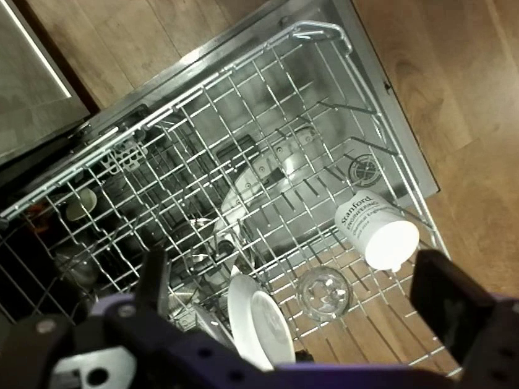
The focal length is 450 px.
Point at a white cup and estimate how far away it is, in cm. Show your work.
Position in the image: (373, 229)
Edges: (345, 202), (408, 259)
Size in the image = √((408 - 345)² + (259 - 202)²) = 85 px
Actual size ≈ 11.9 cm
Distance = focal length · actual size / size in the image = 450 · 11.9 / 85 = 63.0 cm
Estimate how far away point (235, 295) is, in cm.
64.7
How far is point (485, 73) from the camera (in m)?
1.201
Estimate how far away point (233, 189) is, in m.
0.723
